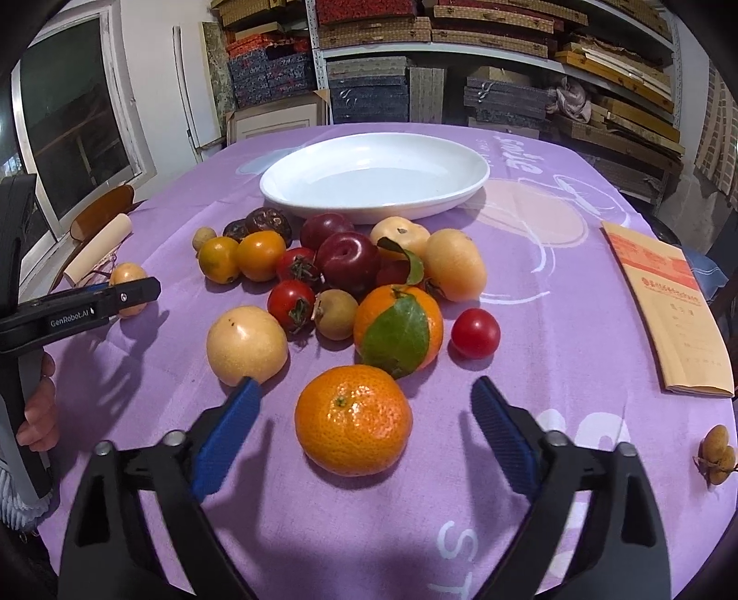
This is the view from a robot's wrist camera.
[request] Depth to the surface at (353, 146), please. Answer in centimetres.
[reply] Approximately 36.8cm
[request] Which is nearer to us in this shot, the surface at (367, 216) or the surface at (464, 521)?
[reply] The surface at (464, 521)
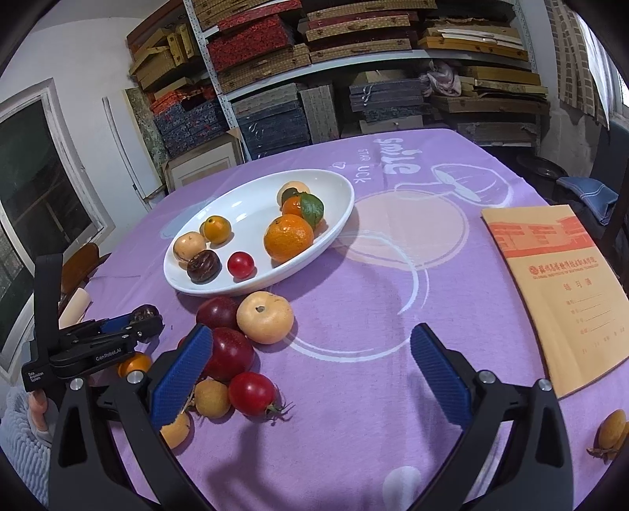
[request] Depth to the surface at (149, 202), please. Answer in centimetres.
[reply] Approximately 135.6cm
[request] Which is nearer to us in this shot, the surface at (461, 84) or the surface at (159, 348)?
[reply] The surface at (159, 348)
